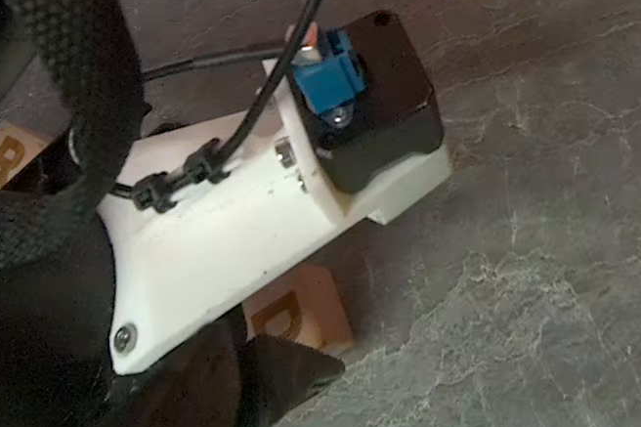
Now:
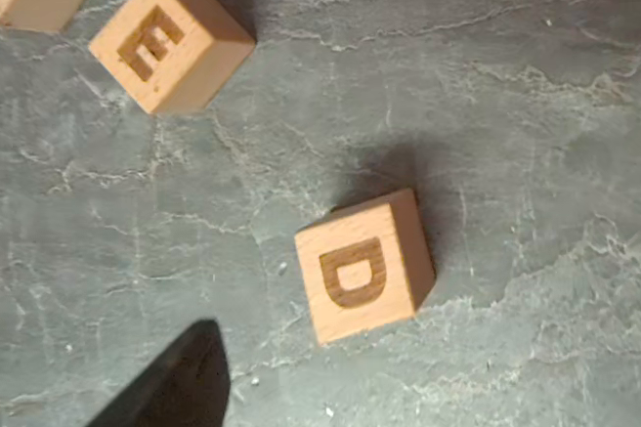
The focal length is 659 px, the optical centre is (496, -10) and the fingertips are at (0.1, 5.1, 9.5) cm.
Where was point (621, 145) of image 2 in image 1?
[481, 193]
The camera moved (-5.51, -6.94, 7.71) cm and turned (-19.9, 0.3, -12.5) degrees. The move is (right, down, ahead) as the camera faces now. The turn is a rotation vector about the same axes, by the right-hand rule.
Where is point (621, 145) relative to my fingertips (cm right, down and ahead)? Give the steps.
Same point in image 1: (481, 193)
Lens distortion: small
With the camera's turn undone = (481, 193) rotated by (19.9, -0.3, 12.5) degrees = (461, -48)
Shift in y = -48 − 145 = -193 px
Pixels from centre = -48 − (-10) = -38 px
Depth = (focal length × move down − pixels from centre × move ahead) / shift = (659 × (-6.94) − (-38) × 7.71) / (-193) = (-4573.46 − (-292.98)) / (-193) = -4280.48 / (-193) = 22.2 cm
Right of the camera ≈ 4.2 cm
Down from the camera ≈ 4.8 cm
Offset = (right, down, depth) − fingertips = (4.2, 4.8, 22.2) − (0.1, 5.1, 9.5) = (4.1, -0.3, 12.7) cm
Would the fingertips close on that exact spot? no
